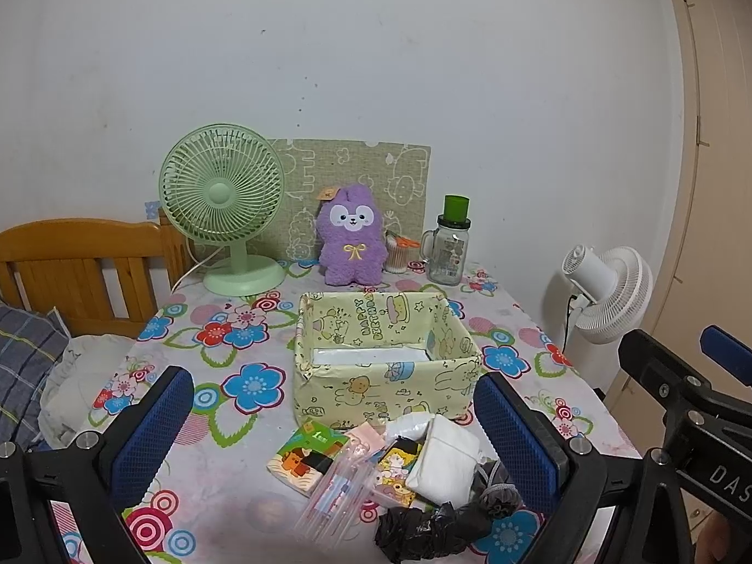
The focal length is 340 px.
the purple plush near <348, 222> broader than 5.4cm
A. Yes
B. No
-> A
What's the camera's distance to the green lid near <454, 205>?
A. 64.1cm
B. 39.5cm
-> A
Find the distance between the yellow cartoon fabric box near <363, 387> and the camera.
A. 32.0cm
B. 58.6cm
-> A
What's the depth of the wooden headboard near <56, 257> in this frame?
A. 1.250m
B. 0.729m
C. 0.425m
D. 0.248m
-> B
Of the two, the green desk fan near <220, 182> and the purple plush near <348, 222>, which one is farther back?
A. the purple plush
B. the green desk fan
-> A
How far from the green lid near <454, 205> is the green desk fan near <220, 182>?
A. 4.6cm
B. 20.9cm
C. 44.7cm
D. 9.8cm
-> C
